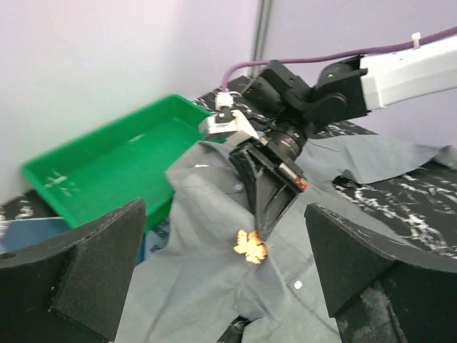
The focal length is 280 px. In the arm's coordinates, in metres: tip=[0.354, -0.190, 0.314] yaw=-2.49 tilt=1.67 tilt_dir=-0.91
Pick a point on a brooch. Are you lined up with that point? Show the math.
Brooch: pixel (250, 246)
Going straight down, the gripper lands: below the image
Offset right in the image ≈ 0.041 m
Offset up in the image ≈ 0.096 m
Image right, in the arm's axes = (cos(yaw), sin(yaw)) = (cos(-2.49), sin(-2.49)) = (-0.795, -0.606)
Image up, in the arm's axes = (-sin(yaw), cos(yaw)) = (0.606, -0.795)
Move = offset right × image right + offset up × image up = 0.041 × (-0.795, -0.606) + 0.096 × (0.606, -0.795) = (0.026, -0.101) m
New position = tip + move = (0.354, -0.190) + (0.026, -0.101) = (0.380, -0.291) m
Distance to move = √(0.026² + (-0.101)²) = 0.104 m
Lined up (within 0.02 m)? 0.104 ≥ 0.02, so no
